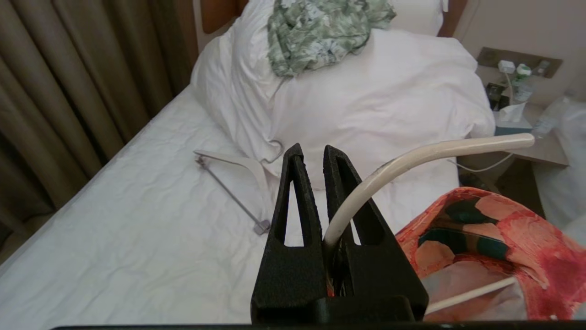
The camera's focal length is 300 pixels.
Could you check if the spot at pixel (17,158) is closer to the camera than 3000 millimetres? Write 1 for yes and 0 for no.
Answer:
1
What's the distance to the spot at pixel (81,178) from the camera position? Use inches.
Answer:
Roughly 59.6 inches from the viewpoint.
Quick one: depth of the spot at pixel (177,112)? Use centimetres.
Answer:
Approximately 120.6 centimetres.
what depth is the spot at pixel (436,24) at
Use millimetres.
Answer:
Close to 1221 millimetres.
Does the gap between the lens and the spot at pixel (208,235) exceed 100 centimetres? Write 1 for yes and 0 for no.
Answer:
0
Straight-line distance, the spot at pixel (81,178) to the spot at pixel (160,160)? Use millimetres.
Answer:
They're about 804 millimetres apart.
